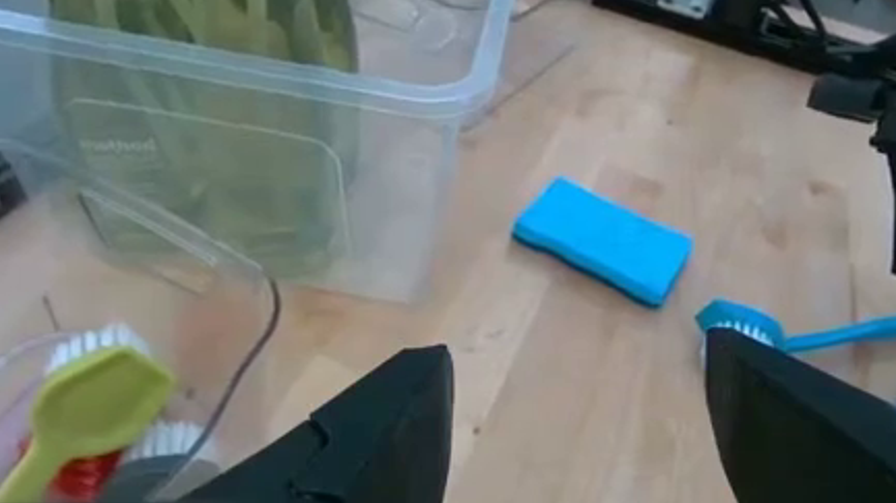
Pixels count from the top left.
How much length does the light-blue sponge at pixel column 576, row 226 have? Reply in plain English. The object referred to as the light-blue sponge at pixel column 576, row 226 is roughly 10.3 cm long.
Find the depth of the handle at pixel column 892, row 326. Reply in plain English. From the lens, the handle at pixel column 892, row 326 is about 41.3 cm away.
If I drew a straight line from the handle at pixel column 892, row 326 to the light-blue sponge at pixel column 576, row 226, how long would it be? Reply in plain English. Straight-line distance, the handle at pixel column 892, row 326 to the light-blue sponge at pixel column 576, row 226: 20.5 cm.
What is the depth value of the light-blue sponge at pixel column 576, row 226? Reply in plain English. The light-blue sponge at pixel column 576, row 226 lies at roughly 43.3 cm from the camera.
